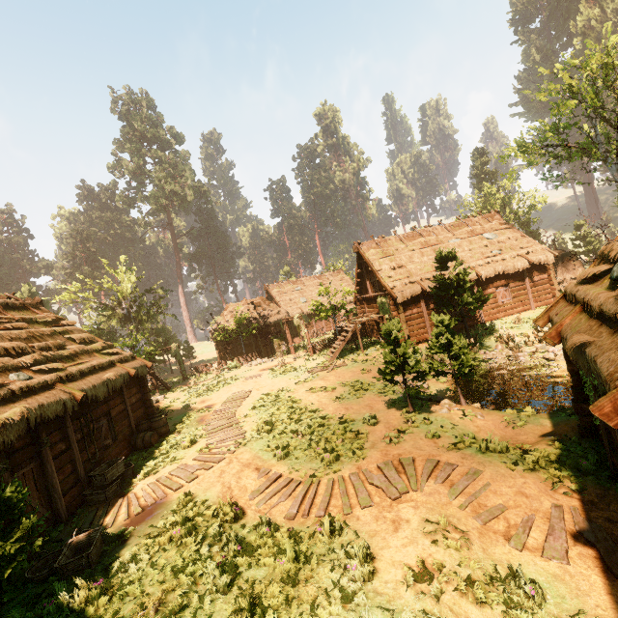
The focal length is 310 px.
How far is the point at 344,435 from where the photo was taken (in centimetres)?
1109

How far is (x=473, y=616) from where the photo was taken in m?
4.65

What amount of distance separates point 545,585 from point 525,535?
0.98 meters

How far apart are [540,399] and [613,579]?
8.58m

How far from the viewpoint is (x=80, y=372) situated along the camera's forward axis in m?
11.7

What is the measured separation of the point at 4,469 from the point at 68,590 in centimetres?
339

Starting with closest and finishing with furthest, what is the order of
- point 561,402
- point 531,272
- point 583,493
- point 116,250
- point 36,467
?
point 583,493 → point 36,467 → point 561,402 → point 531,272 → point 116,250

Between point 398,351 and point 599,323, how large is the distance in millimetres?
6459

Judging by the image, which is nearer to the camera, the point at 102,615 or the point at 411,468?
the point at 102,615

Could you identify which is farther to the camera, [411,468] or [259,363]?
[259,363]

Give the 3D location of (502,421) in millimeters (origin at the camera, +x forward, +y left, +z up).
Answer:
(10320, -6466, -3757)

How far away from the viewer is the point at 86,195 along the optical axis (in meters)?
64.6

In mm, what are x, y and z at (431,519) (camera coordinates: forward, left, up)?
(6449, -2549, -4383)

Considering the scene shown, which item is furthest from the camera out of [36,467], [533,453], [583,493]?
[36,467]

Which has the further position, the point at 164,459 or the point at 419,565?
the point at 164,459

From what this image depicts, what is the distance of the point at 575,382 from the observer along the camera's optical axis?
8258 mm

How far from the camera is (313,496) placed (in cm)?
810

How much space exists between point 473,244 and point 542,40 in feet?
278

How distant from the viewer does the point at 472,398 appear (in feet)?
46.0

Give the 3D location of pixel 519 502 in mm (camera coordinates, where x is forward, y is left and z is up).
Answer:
(6621, -4521, -4149)

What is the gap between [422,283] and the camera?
816 inches

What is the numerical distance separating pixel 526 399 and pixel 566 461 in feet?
19.3

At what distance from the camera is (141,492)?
9617 millimetres
